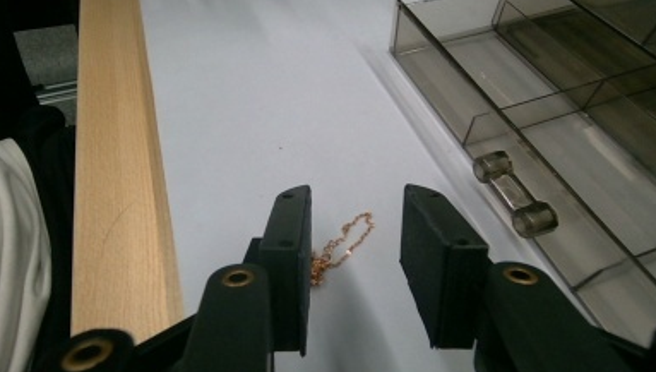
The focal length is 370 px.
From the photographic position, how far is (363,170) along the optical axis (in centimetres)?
15.7

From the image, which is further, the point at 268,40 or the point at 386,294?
the point at 268,40

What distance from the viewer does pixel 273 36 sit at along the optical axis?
0.707 feet

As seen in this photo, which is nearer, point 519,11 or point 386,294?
point 386,294

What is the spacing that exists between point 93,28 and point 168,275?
0.659 ft

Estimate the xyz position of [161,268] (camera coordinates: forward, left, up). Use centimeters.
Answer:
(14.6, 6.6, -3.3)

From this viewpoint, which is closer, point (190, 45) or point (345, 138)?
point (345, 138)

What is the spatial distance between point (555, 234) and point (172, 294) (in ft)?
0.481

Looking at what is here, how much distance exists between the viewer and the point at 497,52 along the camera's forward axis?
0.689ft

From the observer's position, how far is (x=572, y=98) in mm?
183

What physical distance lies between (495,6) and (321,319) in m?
0.196

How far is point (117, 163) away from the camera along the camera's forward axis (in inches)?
7.10

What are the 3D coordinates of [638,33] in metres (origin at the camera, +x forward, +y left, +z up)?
(0.149, -0.124, 0.061)

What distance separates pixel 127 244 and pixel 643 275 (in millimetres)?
193

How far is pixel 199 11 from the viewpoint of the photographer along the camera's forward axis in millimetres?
231

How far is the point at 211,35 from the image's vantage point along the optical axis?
216 millimetres

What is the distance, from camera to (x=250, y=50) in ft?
0.681
